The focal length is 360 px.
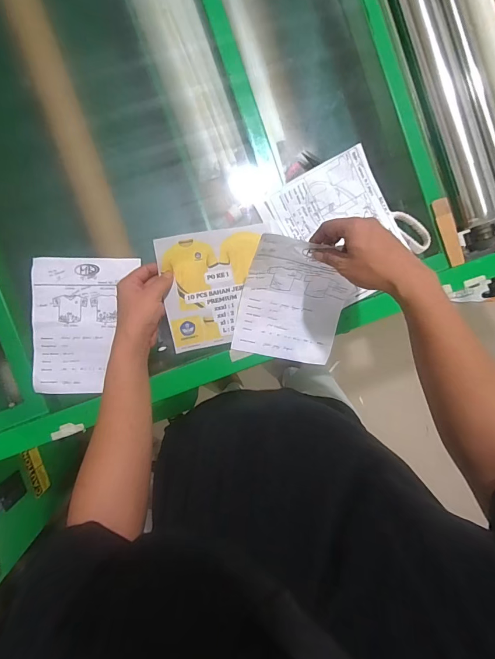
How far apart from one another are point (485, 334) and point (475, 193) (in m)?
1.032

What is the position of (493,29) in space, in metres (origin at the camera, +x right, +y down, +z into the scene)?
(0.458, -0.561, 0.696)

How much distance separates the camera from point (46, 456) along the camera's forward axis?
38.66 inches

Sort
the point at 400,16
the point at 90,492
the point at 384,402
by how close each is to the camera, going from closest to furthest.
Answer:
the point at 90,492
the point at 400,16
the point at 384,402

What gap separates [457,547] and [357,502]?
0.070 meters

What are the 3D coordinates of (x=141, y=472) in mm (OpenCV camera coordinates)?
(-124, 168, 417)

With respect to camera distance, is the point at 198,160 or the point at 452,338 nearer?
the point at 452,338

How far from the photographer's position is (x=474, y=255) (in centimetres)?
62.8

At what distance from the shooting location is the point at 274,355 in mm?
578

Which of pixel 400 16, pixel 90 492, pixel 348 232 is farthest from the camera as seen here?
pixel 400 16

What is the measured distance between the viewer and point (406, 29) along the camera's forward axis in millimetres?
608

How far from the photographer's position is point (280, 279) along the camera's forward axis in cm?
55.1

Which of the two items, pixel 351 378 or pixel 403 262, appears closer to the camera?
pixel 403 262

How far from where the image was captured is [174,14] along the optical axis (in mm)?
836

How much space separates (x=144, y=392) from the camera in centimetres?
46.2

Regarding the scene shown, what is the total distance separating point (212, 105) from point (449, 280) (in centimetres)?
66.1

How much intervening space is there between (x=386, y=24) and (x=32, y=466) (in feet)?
3.944

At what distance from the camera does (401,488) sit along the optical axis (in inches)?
11.15

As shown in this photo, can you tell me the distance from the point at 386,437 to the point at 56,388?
4.079ft

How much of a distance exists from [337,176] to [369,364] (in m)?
1.000

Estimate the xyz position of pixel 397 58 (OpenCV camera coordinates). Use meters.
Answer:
(0.244, -0.442, 0.601)

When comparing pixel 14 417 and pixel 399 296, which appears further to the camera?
pixel 14 417

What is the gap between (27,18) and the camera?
0.786m
